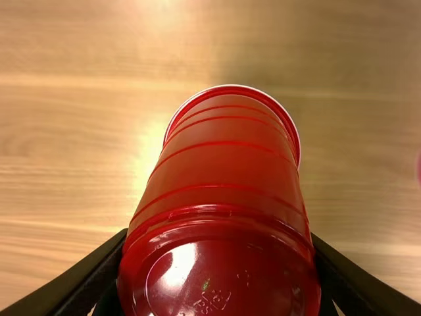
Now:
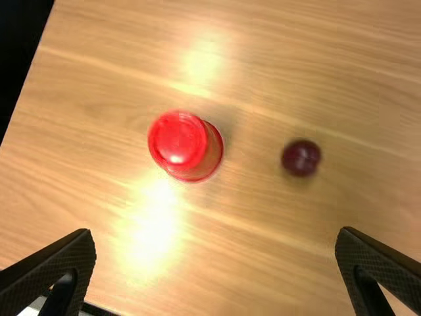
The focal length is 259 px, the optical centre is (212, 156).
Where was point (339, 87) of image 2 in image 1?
[272, 18]
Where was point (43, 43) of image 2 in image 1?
out of view
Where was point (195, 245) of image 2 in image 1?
hidden
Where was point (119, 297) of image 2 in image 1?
out of view
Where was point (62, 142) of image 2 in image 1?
out of view
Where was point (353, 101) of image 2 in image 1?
[297, 34]
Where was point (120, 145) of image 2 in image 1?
[9, 179]
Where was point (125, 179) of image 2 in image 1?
[34, 217]
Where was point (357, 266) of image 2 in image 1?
on the gripper
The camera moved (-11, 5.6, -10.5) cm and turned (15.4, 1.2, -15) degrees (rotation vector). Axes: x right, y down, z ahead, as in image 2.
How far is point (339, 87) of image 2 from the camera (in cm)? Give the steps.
In image 1: (272, 18)
Lens distortion: small
With the camera's turn undone = (272, 18) rotated by (-15.4, -1.2, 15) degrees = (283, 115)
Disparity in x = 283 - 339 = -56 px
Pixels from centre = 283 - 212 = 71 px
Depth = (focal length · move right - pixels from centre · move ahead) / disparity = (259 · (-11) - 71 · (-10.5)) / (-56) = (-2849 - (-745.5)) / (-56) = -2103.5 / (-56) = 37.6 cm
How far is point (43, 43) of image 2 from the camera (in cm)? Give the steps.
In image 1: out of view, so can't triangulate
Depth ≈ 39.5 cm
